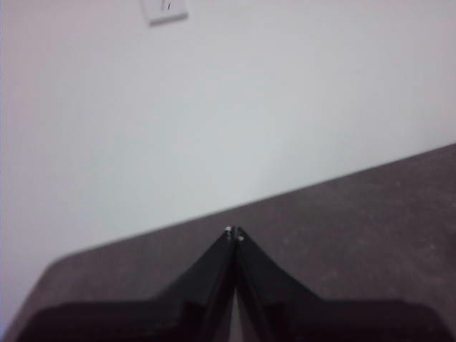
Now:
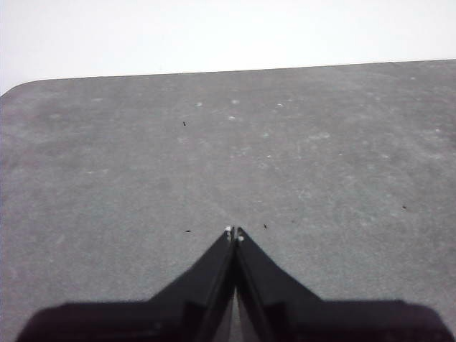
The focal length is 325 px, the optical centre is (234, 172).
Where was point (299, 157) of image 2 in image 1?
hidden
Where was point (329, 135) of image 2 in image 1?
[336, 275]
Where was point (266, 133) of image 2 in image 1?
hidden
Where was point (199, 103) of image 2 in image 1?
hidden
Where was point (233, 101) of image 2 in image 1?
hidden
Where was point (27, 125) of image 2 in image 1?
hidden
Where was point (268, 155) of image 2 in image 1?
hidden
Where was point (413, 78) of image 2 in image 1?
[395, 185]
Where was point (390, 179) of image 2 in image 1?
hidden
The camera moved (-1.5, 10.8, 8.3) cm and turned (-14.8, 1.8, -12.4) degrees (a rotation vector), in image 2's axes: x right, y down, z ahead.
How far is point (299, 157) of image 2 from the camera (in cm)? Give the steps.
Match in image 1: hidden, so can't triangulate
Depth ≈ 41.9 cm
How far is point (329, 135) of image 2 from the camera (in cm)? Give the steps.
Match in image 1: (336, 275)
Lens distortion: small
Corrected for the turn = (336, 275) rotated by (14.8, -1.8, 12.4) degrees = (306, 205)
Shift in y = 205 − 135 = 70 px
Pixels from centre = 205 − 172 = 33 px
Depth = (focal length × move down − pixels from centre × move ahead) ÷ shift = (325 × 10.8 − 33 × 8.3) ÷ 70 = (3510 − 273.9) ÷ 70 = 3236.1 ÷ 70 = 46.2 cm
